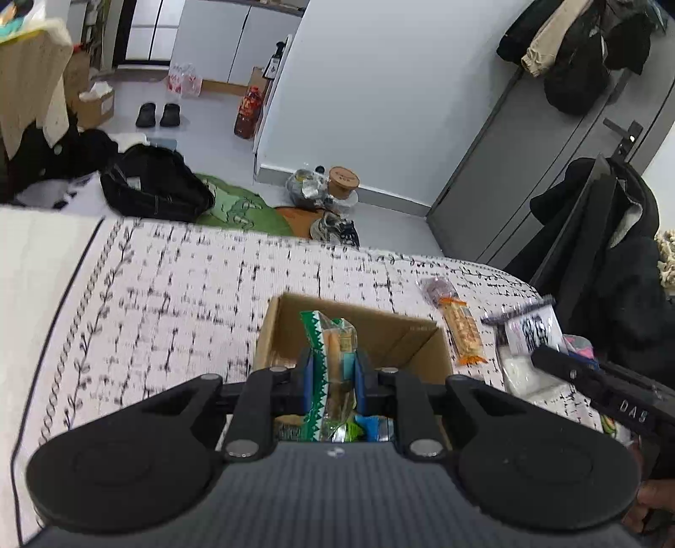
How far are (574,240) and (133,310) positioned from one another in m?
0.766

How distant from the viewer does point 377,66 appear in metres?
1.043

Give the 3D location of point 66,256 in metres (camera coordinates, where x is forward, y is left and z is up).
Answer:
(0.280, 0.332, 0.030)

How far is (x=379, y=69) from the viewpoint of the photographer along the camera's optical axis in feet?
3.460

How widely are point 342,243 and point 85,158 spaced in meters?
1.063

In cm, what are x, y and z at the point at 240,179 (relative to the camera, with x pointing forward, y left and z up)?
(130.5, 42.1, 45.4)

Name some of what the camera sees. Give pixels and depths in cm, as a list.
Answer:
- small purple packet [437,289]: 44.6 cm
- orange snack bar [462,333]: 39.6 cm
- green cushion [241,207]: 116.9 cm
- patterned bedspread [169,304]: 30.5 cm
- open cardboard box [422,337]: 28.9 cm

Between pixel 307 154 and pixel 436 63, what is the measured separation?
71.0cm

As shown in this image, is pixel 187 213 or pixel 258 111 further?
pixel 258 111

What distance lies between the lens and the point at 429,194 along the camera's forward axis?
1577mm

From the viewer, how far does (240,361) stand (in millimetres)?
296

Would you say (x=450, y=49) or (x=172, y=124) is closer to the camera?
(x=450, y=49)

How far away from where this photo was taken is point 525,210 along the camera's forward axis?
107.6cm

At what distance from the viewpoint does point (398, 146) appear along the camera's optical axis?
1347 mm

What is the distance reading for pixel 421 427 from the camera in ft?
0.222

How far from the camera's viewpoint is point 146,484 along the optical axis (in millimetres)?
42

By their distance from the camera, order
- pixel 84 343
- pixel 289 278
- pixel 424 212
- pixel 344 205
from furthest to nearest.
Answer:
pixel 424 212 → pixel 344 205 → pixel 289 278 → pixel 84 343

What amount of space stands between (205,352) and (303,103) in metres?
1.175
